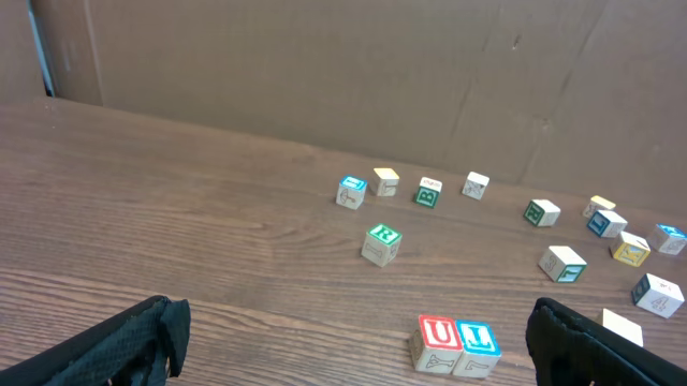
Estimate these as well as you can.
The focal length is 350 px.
Question: Mirror the photo across its vertical centre line. From the blue-lettered cube located at [351, 186], which way is the blue-edged cube located at [607, 224] now, right or left?
Options: left | right
Answer: left

Question: In pixel coordinates where y counts downward from the top row, which of the pale cube located at [657, 294] or the blue-edged cube located at [607, 224] has the smaller y value?
Options: the blue-edged cube | the pale cube
Answer: the blue-edged cube

Question: With x increasing toward the image's left edge, which of the blue-edged cube located at [607, 224] or the blue-lettered cube located at [351, 186] has the larger x?
Options: the blue-lettered cube | the blue-edged cube
Answer: the blue-lettered cube

Question: To drop the pale cube located at [657, 294] out of the shot soonest, which way should the camera pan, right or left?
Options: left | right
Answer: left

